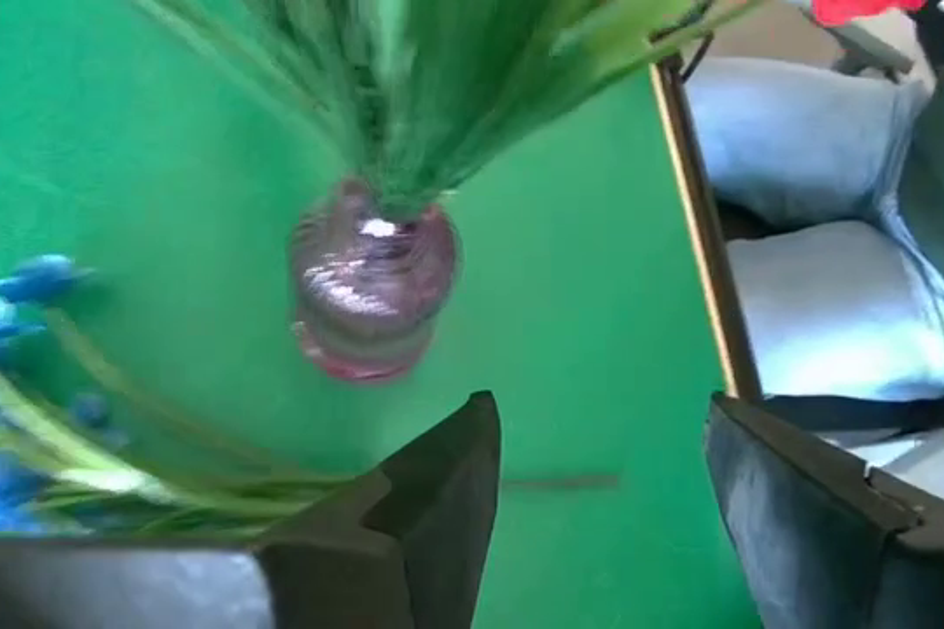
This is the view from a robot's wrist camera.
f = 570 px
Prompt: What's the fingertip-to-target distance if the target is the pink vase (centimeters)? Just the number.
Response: 11.2

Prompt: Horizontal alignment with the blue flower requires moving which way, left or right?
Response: left

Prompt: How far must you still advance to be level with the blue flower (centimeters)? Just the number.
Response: 7.8

